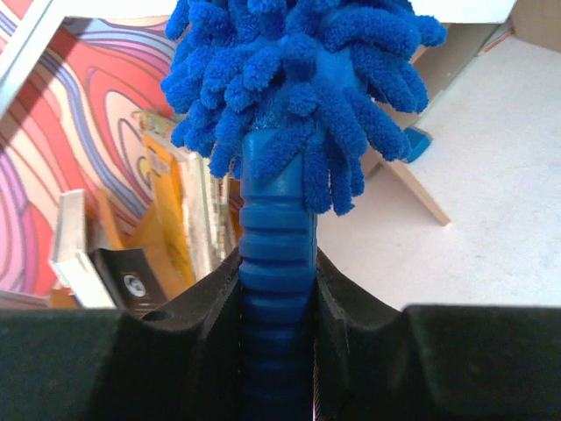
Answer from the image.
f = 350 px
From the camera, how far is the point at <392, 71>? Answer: It's roughly 4 in from the lens.
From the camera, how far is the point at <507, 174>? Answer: It's roughly 17 in from the lens.
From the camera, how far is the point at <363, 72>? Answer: It's roughly 4 in from the lens.
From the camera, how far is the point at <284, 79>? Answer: It's roughly 4 in from the lens.
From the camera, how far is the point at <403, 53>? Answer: It's roughly 4 in from the lens.
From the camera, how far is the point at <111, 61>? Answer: It's roughly 20 in from the lens.
